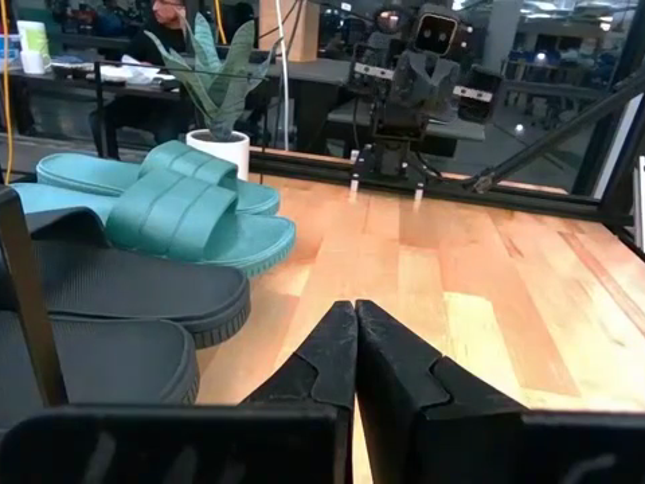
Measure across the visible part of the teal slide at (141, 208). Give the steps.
True size ≈ 25.5 cm
Endpoints: (27, 184), (293, 241)
Size in pixels = √((293 − 27)² + (241 − 184)²) = 272 px
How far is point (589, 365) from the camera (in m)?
0.366
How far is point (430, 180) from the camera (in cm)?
75.3
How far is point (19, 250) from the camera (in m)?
0.135
